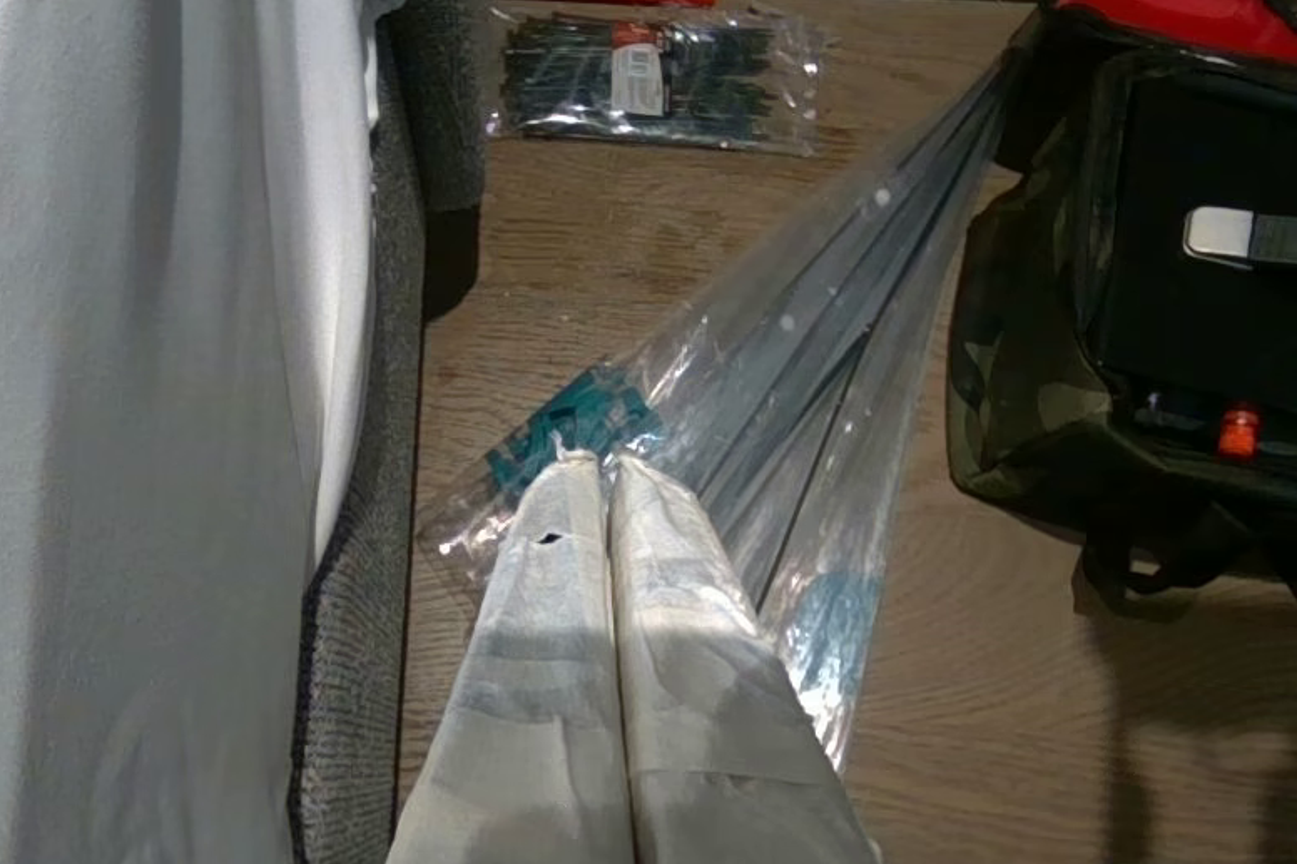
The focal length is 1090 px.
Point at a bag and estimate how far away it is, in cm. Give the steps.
Pixel: (1259, 320)
Edge pixels: (1247, 558), (1289, 69)
Size in pixels = sqrt((1289 - 1247)**2 + (558 - 69)**2) = 491 px
Actual size ~ 26.6 cm
Distance from the camera = focal length * actual size / size in pixels = 1090 * 26.6 / 491 = 59.1 cm
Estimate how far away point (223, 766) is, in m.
0.247
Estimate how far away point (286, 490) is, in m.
0.296
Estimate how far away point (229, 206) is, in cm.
22.6
